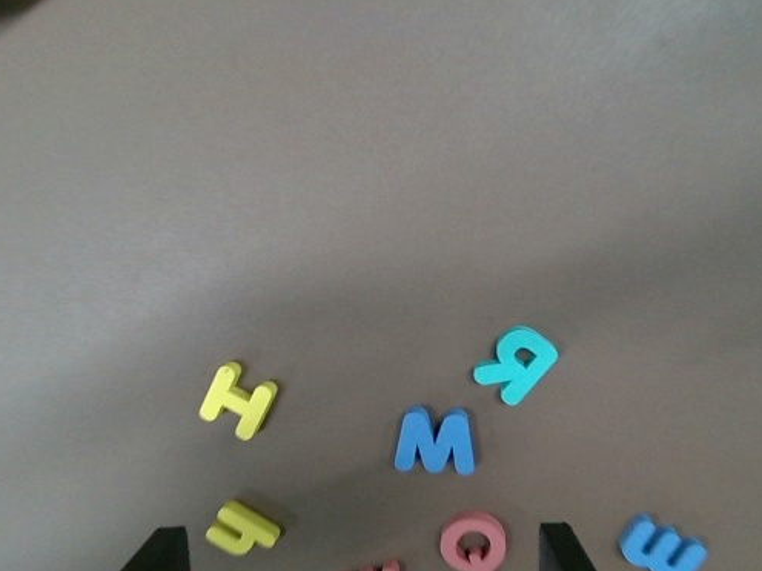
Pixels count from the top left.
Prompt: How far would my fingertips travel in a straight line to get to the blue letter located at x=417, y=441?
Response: 4.8 inches in a straight line.

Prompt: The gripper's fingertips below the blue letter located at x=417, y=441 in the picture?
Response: Yes.

